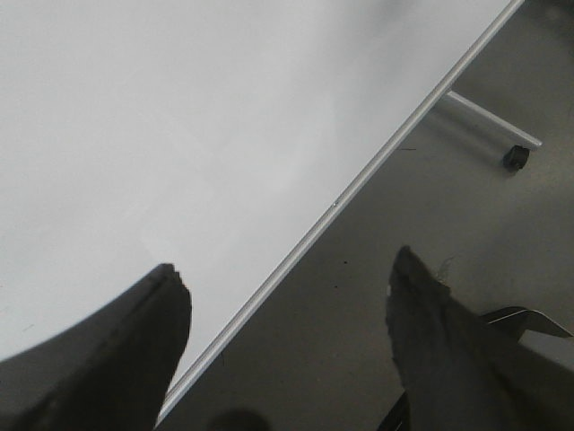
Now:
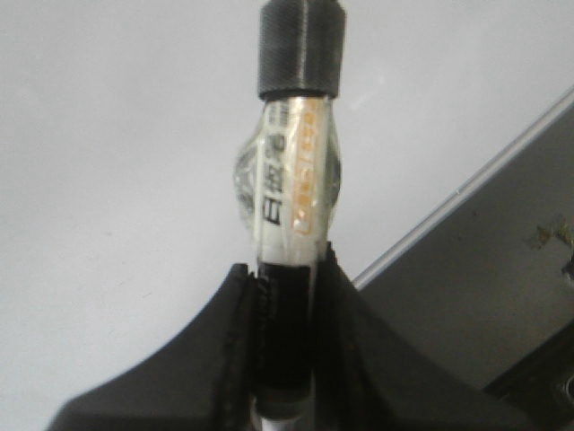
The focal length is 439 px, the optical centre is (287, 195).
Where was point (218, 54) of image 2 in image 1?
[112, 64]
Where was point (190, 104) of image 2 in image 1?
[83, 110]
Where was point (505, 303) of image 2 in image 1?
[382, 349]
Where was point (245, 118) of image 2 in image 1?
[138, 129]
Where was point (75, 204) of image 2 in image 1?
out of view
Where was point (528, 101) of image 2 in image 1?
[373, 130]
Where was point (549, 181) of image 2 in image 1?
[397, 233]
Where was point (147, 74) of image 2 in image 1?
[40, 76]
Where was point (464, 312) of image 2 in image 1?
[348, 365]
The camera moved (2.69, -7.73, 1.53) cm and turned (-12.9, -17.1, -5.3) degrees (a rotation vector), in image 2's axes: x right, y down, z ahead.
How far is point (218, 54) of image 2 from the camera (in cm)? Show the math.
Same point in image 1: (112, 64)
Lens distortion: small
With the camera's turn undone = (112, 64) rotated by (12.9, 17.1, 5.3) degrees = (259, -51)
Parallax in y = -51 - 54 = -105 px
Pixels from centre = -51 - 195 = -246 px
Depth = (focal length * move down - pixels from centre * move ahead) / parallax = (439 * (-7.73) - (-246) * 1.53) / (-105) = (-3393.47 - (-376.38)) / (-105) = -3017.09 / (-105) = 28.7 cm
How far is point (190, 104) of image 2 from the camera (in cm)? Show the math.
Same point in image 1: (83, 110)
Lens distortion: small
With the camera's turn undone = (83, 110) rotated by (12.9, 17.1, 5.3) degrees = (231, 0)
Parallax in y = 0 - 104 = -104 px
Pixels from centre = 0 - 195 = -195 px
Depth = (focal length * move down - pixels from centre * move ahead) / parallax = (439 * (-7.73) - (-195) * 1.53) / (-104) = (-3393.47 - (-298.35)) / (-104) = -3095.12 / (-104) = 29.8 cm
